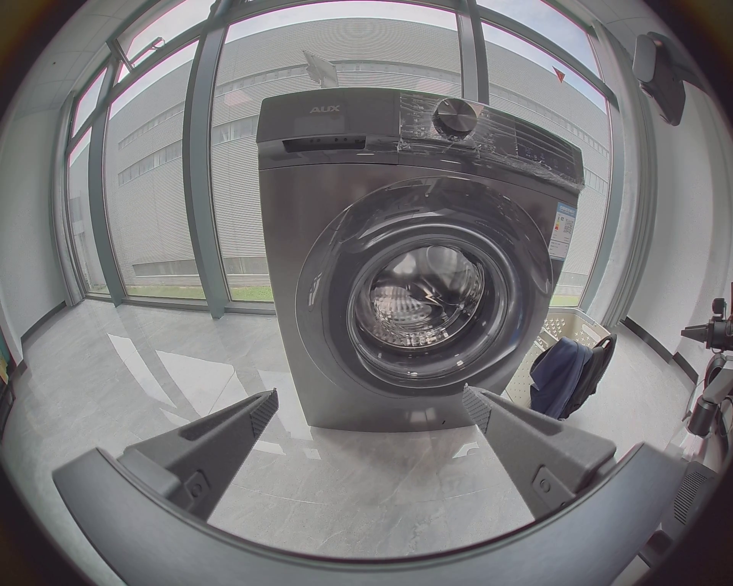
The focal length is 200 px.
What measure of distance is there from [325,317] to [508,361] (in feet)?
1.298

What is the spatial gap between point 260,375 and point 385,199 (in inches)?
32.85

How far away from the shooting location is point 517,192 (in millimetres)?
248

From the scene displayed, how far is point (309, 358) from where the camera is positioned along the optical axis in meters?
0.411

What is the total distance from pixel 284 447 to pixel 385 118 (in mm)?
817

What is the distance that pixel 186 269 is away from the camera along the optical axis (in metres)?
1.102

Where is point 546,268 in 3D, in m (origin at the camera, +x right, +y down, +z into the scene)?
(0.323, -0.043, 0.277)

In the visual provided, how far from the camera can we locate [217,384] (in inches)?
26.29

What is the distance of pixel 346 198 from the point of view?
272 mm

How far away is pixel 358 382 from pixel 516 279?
1.277 ft

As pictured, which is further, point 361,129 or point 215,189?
point 215,189

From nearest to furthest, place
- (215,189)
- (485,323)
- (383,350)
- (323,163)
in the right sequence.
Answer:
(323,163), (485,323), (383,350), (215,189)

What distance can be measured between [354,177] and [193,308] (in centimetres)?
155.5

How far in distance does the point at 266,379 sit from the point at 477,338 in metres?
0.786

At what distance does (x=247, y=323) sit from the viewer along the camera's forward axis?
1085 millimetres

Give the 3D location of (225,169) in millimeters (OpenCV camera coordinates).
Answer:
(-788, -693, 859)

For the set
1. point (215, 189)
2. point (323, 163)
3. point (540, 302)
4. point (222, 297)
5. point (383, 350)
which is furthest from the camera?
point (222, 297)

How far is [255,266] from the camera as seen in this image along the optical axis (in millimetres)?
1115

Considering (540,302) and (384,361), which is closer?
(540,302)

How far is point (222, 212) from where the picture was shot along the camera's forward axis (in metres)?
0.968

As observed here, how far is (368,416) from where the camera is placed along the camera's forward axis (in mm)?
508

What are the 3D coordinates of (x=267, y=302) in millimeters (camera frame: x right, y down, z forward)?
(-640, 64, 1211)

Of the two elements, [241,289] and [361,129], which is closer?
[361,129]
